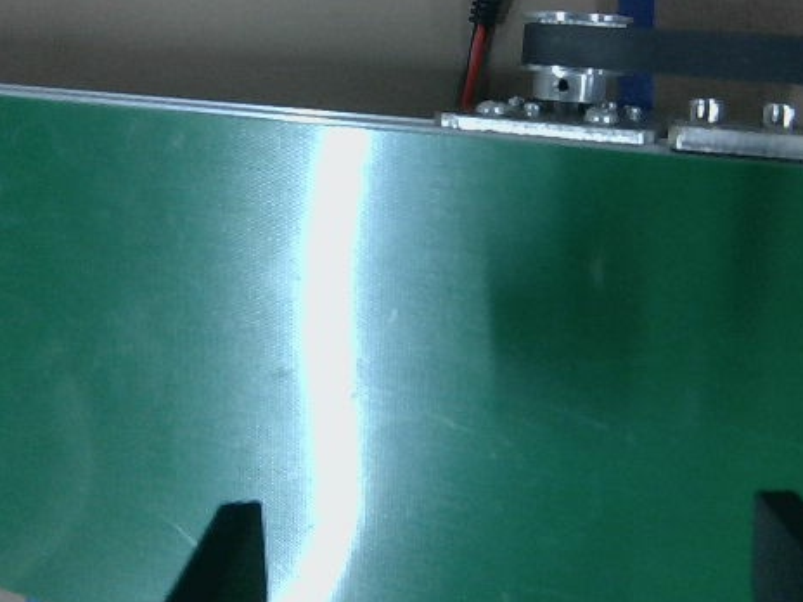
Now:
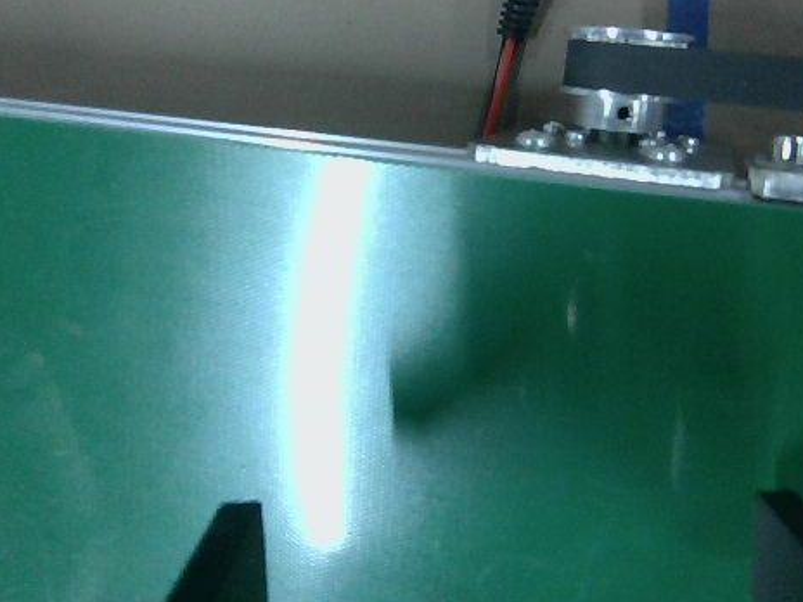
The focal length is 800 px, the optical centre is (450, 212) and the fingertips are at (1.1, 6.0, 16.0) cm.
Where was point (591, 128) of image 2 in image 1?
[546, 100]
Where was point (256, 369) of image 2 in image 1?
[270, 338]
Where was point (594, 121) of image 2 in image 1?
[548, 94]
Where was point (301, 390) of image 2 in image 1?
[312, 356]
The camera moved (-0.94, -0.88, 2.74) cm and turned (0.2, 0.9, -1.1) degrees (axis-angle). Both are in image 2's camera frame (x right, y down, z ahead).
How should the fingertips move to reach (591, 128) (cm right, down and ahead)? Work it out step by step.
Match in image 1: (546, 100)
Lens distortion: small
Without the rotation = (546, 100) rotated by (-0.2, -0.9, 1.1) degrees = (535, 105)
Parallax in x = 535 - 591 = -56 px
Pixels from centre = 535 - 450 = 85 px
Depth = (focal length × move right - pixels from centre × move ahead) / parallax = (800 × (-0.94) - 85 × 2.74) / (-56) = (-752 - 232.9) / (-56) = -984.9 / (-56) = 17.6 cm
Right of the camera = (x - centre x) × depth / focal length = (591 - 450) × 17.6 / 800 = 3.1 cm
Down from the camera = (y - centre y) × depth / focal length = (128 - 212) × 17.6 / 800 = -1.8 cm
Offset = (right, down, depth) - fingertips = (3.1, -1.8, 17.6) - (1.1, 6.0, 16.0) = (2.0, -7.8, 1.6) cm
Between the fingers? no
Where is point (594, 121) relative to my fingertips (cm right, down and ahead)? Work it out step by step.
Match in image 1: (548, 94)
Lens distortion: small
Without the rotation = (548, 94) rotated by (-0.2, -0.9, 1.1) degrees = (537, 99)
Parallax in x = 537 - 594 = -57 px
Pixels from centre = 537 - 450 = 87 px
Depth = (focal length × move right - pixels from centre × move ahead) / parallax = (800 × (-0.94) - 87 × 2.74) / (-57) = (-752 - 238.38) / (-57) = -990.38 / (-57) = 17.4 cm
Right of the camera = (x - centre x) × depth / focal length = (594 - 450) × 17.4 / 800 = 3.1 cm
Down from the camera = (y - centre y) × depth / focal length = (121 - 212) × 17.4 / 800 = -2.0 cm
Offset = (right, down, depth) - fingertips = (3.1, -2.0, 17.4) - (1.1, 6.0, 16.0) = (2.0, -8.0, 1.4) cm
Between the fingers? no
